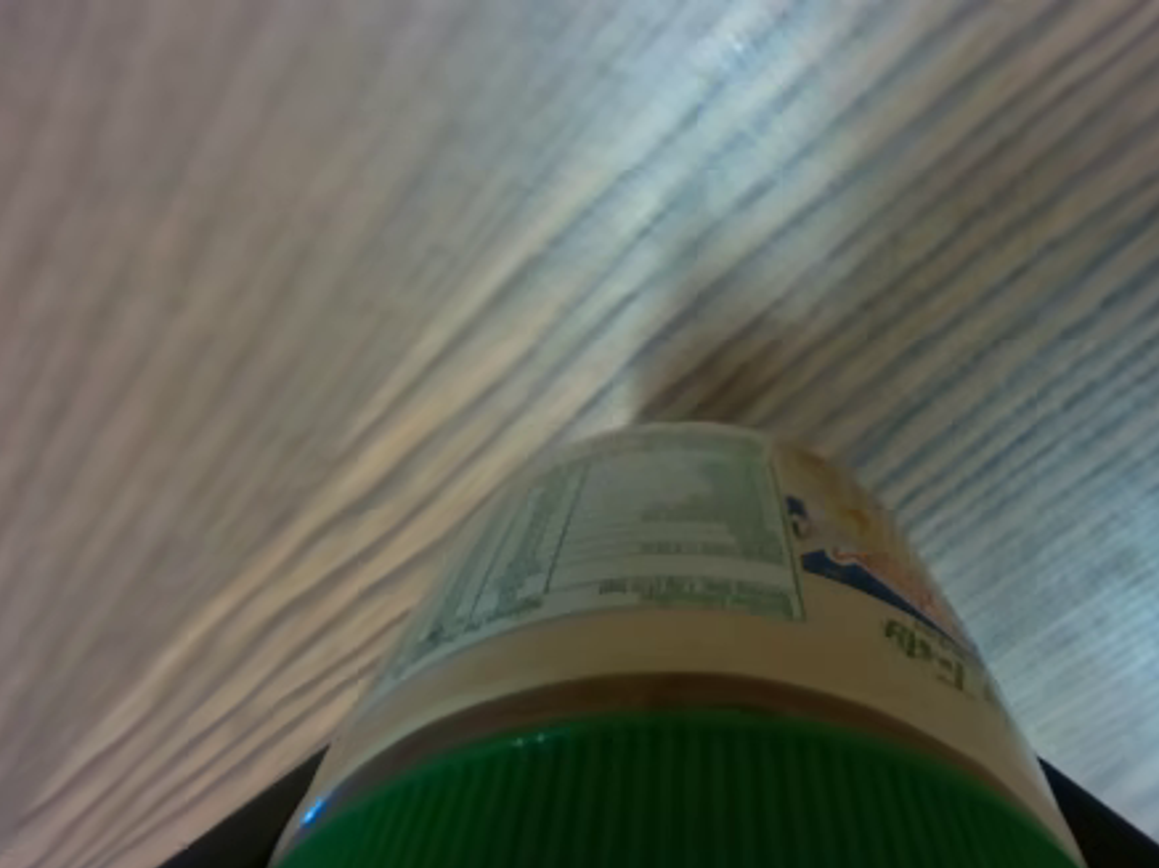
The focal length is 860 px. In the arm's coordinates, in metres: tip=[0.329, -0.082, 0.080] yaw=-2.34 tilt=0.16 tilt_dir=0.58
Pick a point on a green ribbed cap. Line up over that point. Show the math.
Green ribbed cap: at (688, 832)
Spot straight below the gripper: (759, 491)
Error right in the picture ≈ 0.005 m, after correcting for the viewing angle (in raw pixels, the point is left of the landing spot)
Error up in the picture ≈ 0.026 m, after correcting for the viewing angle (in raw pixels, the point is below the landing spot)
Picture right, in the arm's axes = (cos(yaw), sin(yaw)) = (cos(-2.34), sin(-2.34)) = (-0.696, -0.718)
Picture up, in the arm's axes = (-sin(yaw), cos(yaw)) = (0.718, -0.696)
Move = error right · picture right + error up · picture up = 0.005 · (-0.696, -0.718) + 0.026 · (0.718, -0.696) = (0.015, -0.022) m
New position = tip + move = (0.329, -0.082) + (0.015, -0.022) = (0.344, -0.104) m
Distance to move = √(0.015² + (-0.022)²) = 0.027 m
Lined up before the move (within 0.02 m)? 0.027 ≥ 0.02, so no
